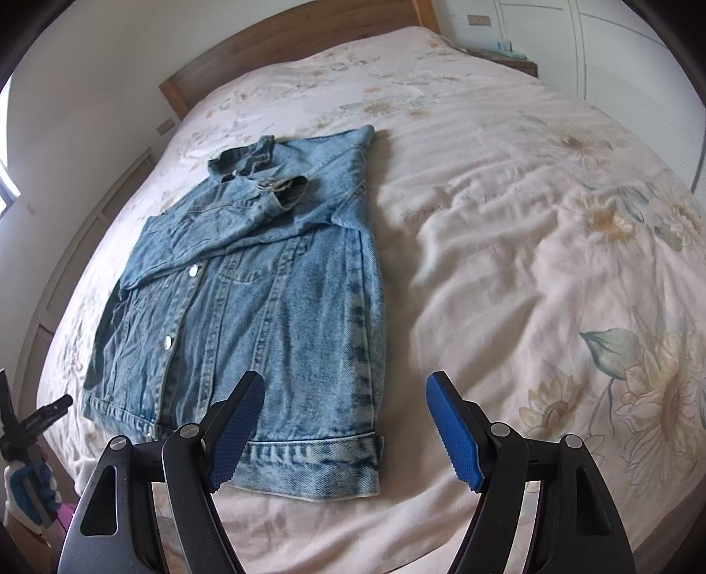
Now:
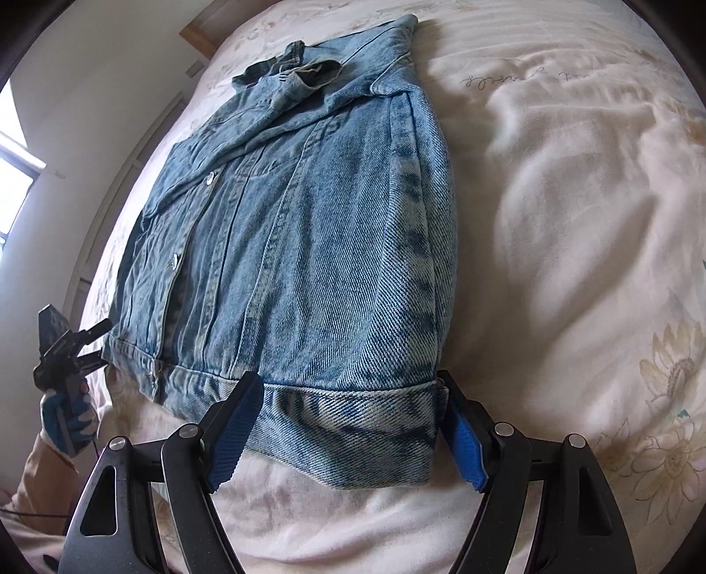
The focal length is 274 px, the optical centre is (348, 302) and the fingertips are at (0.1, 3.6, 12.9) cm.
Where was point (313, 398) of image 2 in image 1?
[302, 446]
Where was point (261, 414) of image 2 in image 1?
[261, 463]
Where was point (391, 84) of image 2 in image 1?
[348, 222]
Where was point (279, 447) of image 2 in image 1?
[276, 483]
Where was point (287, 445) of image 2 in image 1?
[283, 481]
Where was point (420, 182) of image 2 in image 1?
[364, 311]
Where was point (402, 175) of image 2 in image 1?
[352, 308]
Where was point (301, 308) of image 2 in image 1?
[287, 392]
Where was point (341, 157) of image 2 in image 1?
[310, 282]
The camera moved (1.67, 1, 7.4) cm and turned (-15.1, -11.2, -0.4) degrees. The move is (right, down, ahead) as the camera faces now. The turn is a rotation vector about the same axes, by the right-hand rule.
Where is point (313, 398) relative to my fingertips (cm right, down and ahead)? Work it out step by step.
Same point in image 1: (302, 446)
Lens distortion: too large to triangulate
Depth ≈ 9.9 cm
Right of the camera ≈ -1.3 cm
Down from the camera ≈ 3.7 cm
Offset = (right, down, depth) - fingertips = (-1.3, 3.7, 9.9) - (0.1, 3.6, 12.9) = (-1.4, 0.1, -3.0) cm
Would closing now pinch that exact spot? maybe
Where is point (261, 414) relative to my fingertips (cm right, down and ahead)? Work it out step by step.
Same point in image 1: (261, 463)
Lens distortion: too large to triangulate
Depth ≈ 12.7 cm
Right of the camera ≈ -4.4 cm
Down from the camera ≈ 5.8 cm
Offset = (right, down, depth) - fingertips = (-4.4, 5.8, 12.7) - (0.1, 3.6, 12.9) = (-4.5, 2.2, -0.2) cm
Would closing now pinch that exact spot? no
